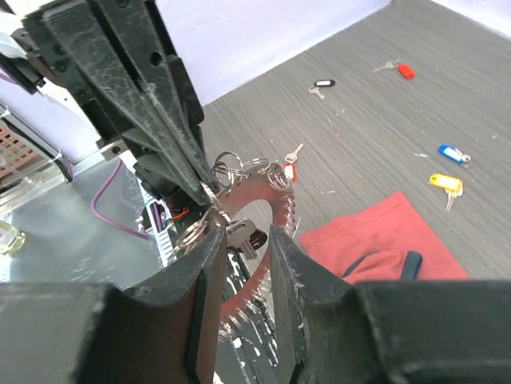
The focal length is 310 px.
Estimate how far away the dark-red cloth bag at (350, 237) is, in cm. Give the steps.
Physical size: about 20.8 cm
Opposite edges: (299, 239), (435, 235)
Apparent size = sqrt((435 - 299)^2 + (239 - 235)^2) = 136 px
Depth = focal length * physical size / apparent size = 310 * 20.8 / 136 = 47.4 cm
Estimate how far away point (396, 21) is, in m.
0.776
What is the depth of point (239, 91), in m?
0.793
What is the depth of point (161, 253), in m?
0.600
